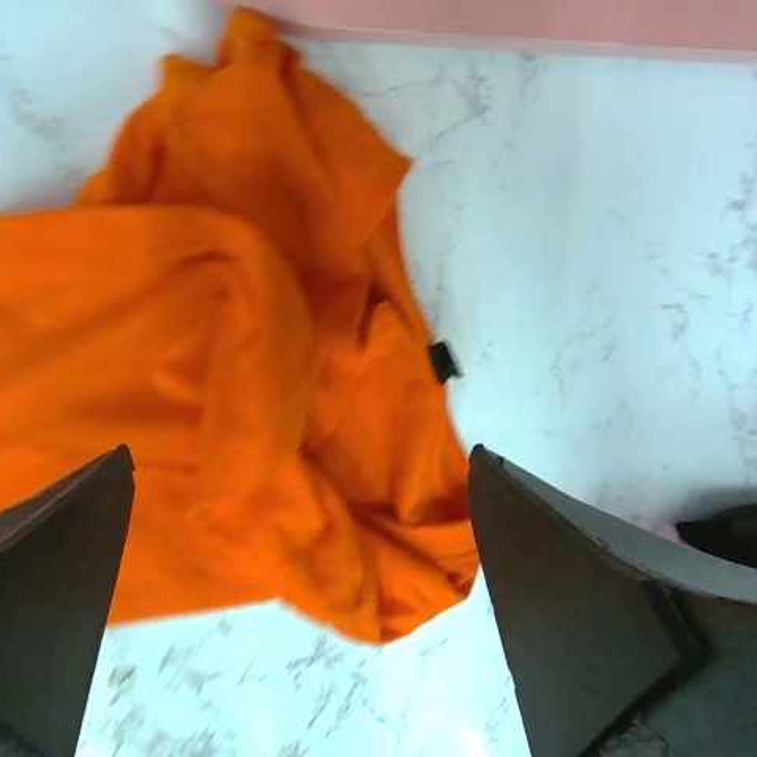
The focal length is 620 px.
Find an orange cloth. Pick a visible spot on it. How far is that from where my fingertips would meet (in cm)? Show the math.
Where the fingertips would meet: pixel (298, 466), depth ≈ 14.9 cm
Orange cloth: pixel (216, 316), depth ≈ 22.4 cm
Ahead = object depth − fingertip depth = 22.4 − 14.9 = 7.5 cm
Right of the fingertips ≈ -3.0 cm
Down from the fingertips ≈ -4.4 cm
Straight-line distance = √(ahead² + right² + down²) = √(7.5² + (-3.0)² + (-4.4)²) = 9.2 cm
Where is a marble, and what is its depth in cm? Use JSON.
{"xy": [601, 220], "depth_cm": 27.8}
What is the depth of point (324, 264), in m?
0.229
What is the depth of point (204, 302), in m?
0.221
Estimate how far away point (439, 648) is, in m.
0.314
